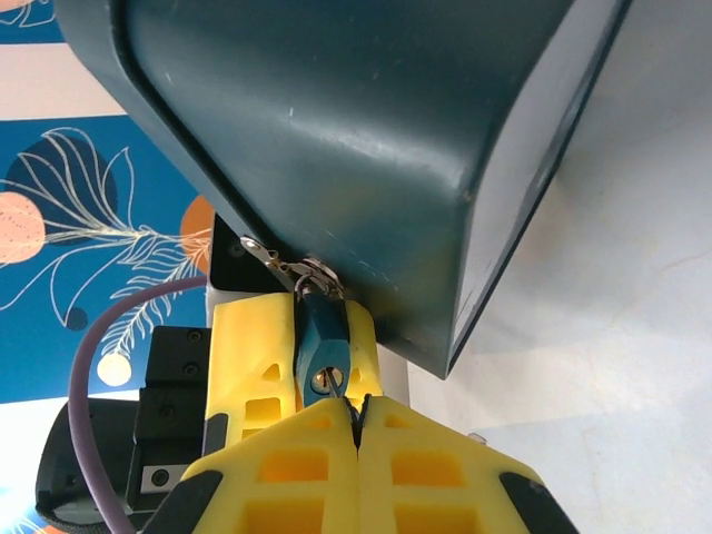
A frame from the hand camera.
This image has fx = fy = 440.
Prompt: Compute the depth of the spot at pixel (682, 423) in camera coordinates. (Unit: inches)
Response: Looks like 6.1in.

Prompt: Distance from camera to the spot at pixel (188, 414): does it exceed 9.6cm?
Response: yep

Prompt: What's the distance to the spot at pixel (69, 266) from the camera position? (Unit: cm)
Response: It's 64.1cm away.

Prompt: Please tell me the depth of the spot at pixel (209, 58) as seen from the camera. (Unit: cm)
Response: It's 6.2cm away.

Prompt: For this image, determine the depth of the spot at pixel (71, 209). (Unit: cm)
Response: Depth: 63.9cm.

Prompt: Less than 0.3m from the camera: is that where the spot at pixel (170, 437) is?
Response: yep

